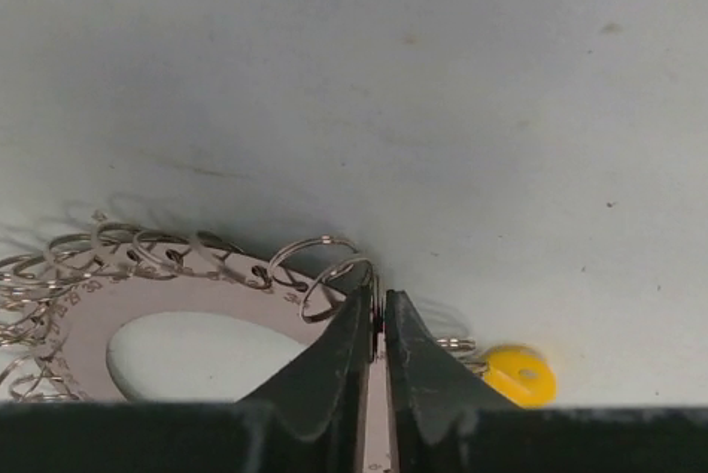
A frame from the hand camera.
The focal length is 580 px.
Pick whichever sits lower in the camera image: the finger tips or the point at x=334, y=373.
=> the point at x=334, y=373
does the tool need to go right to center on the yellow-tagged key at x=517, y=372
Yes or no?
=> yes
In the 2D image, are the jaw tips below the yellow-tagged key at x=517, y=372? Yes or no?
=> no
